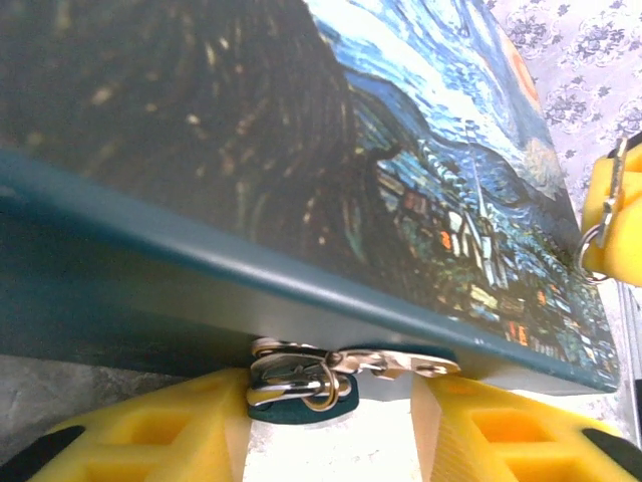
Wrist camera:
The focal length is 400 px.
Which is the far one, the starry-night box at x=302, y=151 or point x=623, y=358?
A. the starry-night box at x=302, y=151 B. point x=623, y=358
B
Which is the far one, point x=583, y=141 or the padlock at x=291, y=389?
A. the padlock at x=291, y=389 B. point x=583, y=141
B
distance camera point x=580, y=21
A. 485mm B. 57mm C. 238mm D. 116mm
A
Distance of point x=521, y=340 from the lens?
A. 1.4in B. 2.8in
B
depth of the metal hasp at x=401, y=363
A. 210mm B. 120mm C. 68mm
C
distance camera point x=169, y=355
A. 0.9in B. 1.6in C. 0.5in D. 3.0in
D
